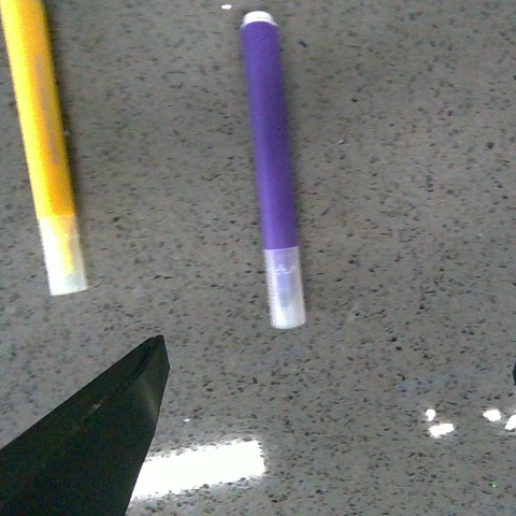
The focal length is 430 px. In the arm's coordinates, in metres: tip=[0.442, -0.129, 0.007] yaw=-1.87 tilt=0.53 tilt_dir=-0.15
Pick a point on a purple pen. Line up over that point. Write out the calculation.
Purple pen: pixel (258, 29)
Going straight down, the gripper lands at: (332, 311)
Offset right in the image ≈ -0.032 m
Offset up in the image ≈ 0.115 m
Image right, in the arm's axes = (cos(yaw), sin(yaw)) = (cos(-1.87), sin(-1.87)) = (-0.295, -0.956)
Image up, in the arm's axes = (-sin(yaw), cos(yaw)) = (0.956, -0.295)
Move = offset right × image right + offset up × image up = -0.032 × (-0.295, -0.956) + 0.115 × (0.956, -0.295) = (0.119, -0.003) m
Target = tip + move = (0.442, -0.129) + (0.119, -0.003) = (0.561, -0.132) m
Length of the move = √(0.119² + (-0.003)²) = 0.119 m
Already lined up (within 0.02 m)? 0.119 ≥ 0.02, so no
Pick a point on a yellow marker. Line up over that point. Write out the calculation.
Yellow marker: pixel (24, 20)
Going straight down, the gripper lands at: (332, 311)
Offset right in the image ≈ -0.128 m
Offset up in the image ≈ 0.117 m
Image right, in the arm's axes = (cos(yaw), sin(yaw)) = (cos(-1.87), sin(-1.87)) = (-0.295, -0.956)
Image up, in the arm's axes = (-sin(yaw), cos(yaw)) = (0.956, -0.295)
Move = offset right × image right + offset up × image up = -0.128 × (-0.295, -0.956) + 0.117 × (0.956, -0.295) = (0.150, 0.088) m
Target = tip + move = (0.442, -0.129) + (0.150, 0.088) = (0.592, -0.041) m
Length of the move = √(0.150² + 0.088²) = 0.174 m
Already lined up (within 0.02 m)? 0.174 ≥ 0.02, so no
